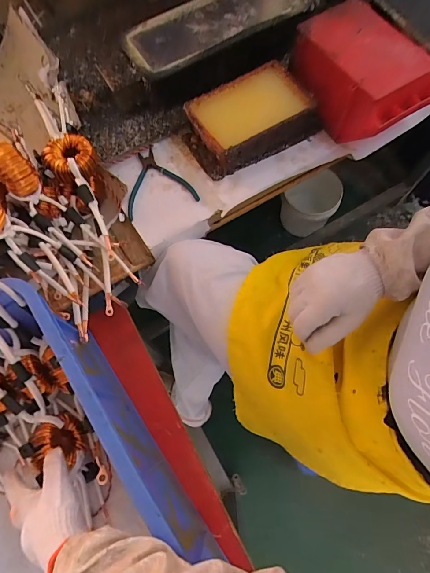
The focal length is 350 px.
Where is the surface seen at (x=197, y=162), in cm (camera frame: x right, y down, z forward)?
(-3.2, -22.9, 64.3)

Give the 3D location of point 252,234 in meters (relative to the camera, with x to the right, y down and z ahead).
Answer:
(0.151, -0.211, 1.418)

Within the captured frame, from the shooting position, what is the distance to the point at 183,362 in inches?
28.90

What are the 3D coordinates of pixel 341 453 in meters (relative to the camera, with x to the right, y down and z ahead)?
(0.161, 0.213, 0.446)

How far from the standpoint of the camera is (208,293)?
1.754 ft

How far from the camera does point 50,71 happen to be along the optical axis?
0.643 meters

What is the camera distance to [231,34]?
62.3 centimetres

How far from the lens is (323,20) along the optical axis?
0.565 meters

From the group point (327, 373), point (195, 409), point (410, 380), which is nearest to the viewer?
point (410, 380)

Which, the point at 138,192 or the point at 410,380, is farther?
the point at 138,192

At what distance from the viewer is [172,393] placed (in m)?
0.892

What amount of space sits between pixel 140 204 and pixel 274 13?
1.385ft

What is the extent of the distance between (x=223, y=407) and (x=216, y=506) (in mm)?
870

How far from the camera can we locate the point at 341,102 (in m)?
0.571

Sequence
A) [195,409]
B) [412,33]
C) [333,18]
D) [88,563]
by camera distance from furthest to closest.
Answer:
[195,409] > [412,33] > [333,18] > [88,563]

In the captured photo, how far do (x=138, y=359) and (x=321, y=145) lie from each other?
0.512m

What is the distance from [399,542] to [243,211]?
1.134m

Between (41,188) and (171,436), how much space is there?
1.484 ft

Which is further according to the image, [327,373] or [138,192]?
[138,192]

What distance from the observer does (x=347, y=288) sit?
0.379 meters

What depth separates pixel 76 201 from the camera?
0.612m

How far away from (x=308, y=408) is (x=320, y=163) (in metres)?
0.406

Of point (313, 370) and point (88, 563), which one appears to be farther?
point (313, 370)
